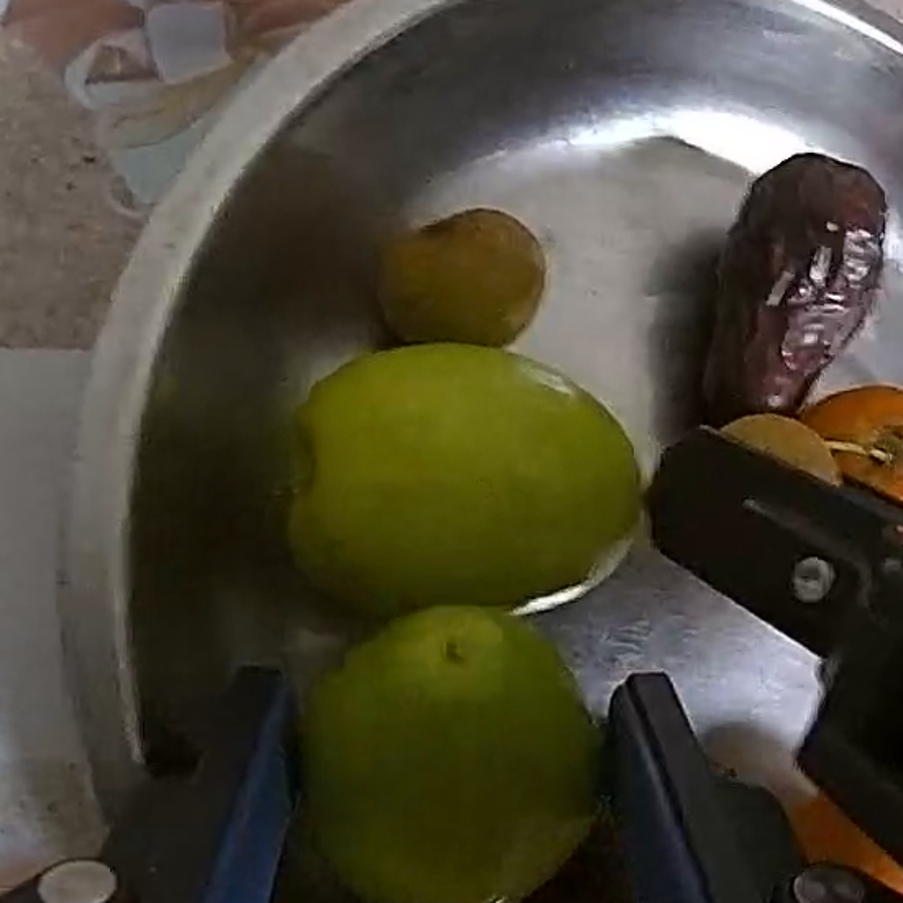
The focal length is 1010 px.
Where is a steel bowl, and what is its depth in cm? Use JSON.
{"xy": [601, 87], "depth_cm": 18.3}
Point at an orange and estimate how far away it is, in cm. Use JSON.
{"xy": [893, 442], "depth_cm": 16.5}
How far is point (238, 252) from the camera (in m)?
0.136
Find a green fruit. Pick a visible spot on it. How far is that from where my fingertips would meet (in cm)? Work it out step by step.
Where the fingertips would meet: pixel (439, 693), depth ~ 13.1 cm
Green fruit: pixel (455, 472), depth ~ 12.8 cm
Ahead = object depth - fingertip depth = 12.8 - 13.1 = -0.3 cm
Right of the fingertips ~ 0.2 cm
Down from the fingertips ~ -3.0 cm
Total distance = sqrt(ahead**2 + right**2 + down**2) = sqrt((-0.3)**2 + 0.2**2 + (-3.0)**2) = 3.0 cm
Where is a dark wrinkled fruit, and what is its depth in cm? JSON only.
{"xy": [802, 258], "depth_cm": 17.1}
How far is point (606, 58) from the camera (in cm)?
17.8
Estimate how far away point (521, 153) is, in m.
0.182
